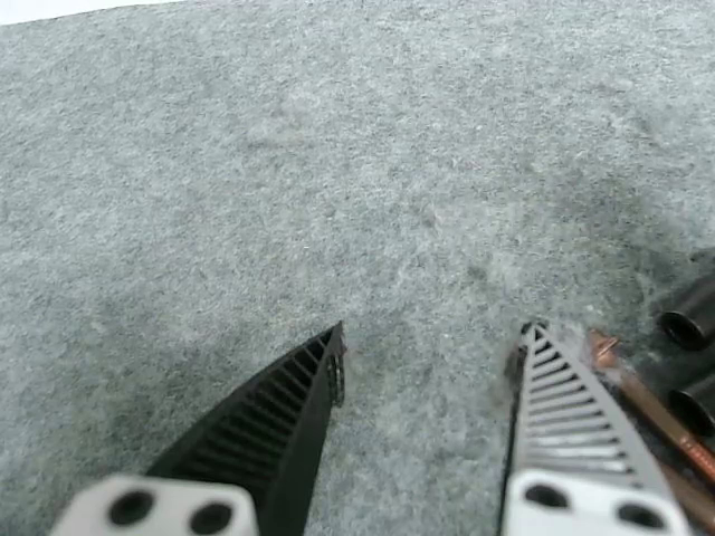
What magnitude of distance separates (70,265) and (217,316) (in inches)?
3.48

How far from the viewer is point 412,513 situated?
0.170m

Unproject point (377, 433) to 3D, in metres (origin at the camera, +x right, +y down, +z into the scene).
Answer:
(0.008, 0.060, 0.185)

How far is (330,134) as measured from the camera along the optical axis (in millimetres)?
276

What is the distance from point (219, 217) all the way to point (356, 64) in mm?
131

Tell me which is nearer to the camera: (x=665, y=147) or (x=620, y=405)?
(x=620, y=405)

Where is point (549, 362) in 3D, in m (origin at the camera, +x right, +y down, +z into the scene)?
(0.042, 0.020, 0.110)

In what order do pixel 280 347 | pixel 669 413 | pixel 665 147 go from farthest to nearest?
pixel 665 147 > pixel 280 347 > pixel 669 413

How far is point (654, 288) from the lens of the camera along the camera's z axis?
0.201 m

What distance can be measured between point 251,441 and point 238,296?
0.454 ft

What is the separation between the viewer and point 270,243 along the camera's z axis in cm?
24.1

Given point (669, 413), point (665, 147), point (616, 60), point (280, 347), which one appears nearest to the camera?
point (669, 413)

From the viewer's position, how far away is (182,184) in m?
0.271

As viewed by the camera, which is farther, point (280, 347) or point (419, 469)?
point (280, 347)

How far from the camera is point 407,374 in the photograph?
196mm

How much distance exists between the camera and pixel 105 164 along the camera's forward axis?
0.289m

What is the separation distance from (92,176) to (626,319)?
0.910ft

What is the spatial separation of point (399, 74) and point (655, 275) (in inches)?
6.94

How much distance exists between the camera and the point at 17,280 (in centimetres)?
25.0

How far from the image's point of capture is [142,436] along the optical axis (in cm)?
19.7

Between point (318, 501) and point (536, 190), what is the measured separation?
0.164 m

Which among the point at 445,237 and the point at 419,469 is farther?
the point at 445,237

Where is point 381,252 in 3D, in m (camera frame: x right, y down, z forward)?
(0.012, -0.008, 0.229)
